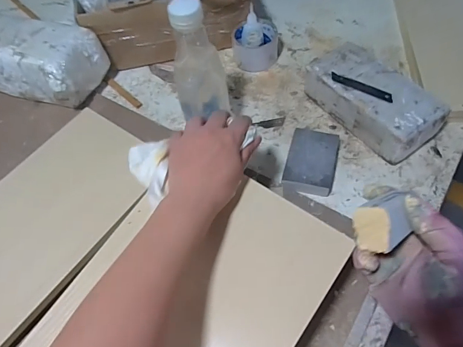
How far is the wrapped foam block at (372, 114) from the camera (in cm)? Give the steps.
Edges: (315, 58), (428, 141)
Real size ≈ 22.4 cm
Apparent size = √((428 - 315)² + (141 - 58)²) = 140 px
Focal length ≈ 350 px
Distance = focal length · real size / apparent size = 350 · 22.4 / 140 = 56.0 cm
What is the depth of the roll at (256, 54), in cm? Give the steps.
Edges: (260, 19), (260, 71)
Real size ≈ 10.1 cm
Apparent size = 71 - 19 = 52 px
Distance = focal length · real size / apparent size = 350 · 10.1 / 52 = 68.0 cm
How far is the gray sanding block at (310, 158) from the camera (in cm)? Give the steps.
Edges: (317, 131), (304, 193)
Real size ≈ 9.6 cm
Apparent size = √((317 - 304)² + (193 - 131)²) = 63 px
Distance = focal length · real size / apparent size = 350 · 9.6 / 63 = 53.3 cm
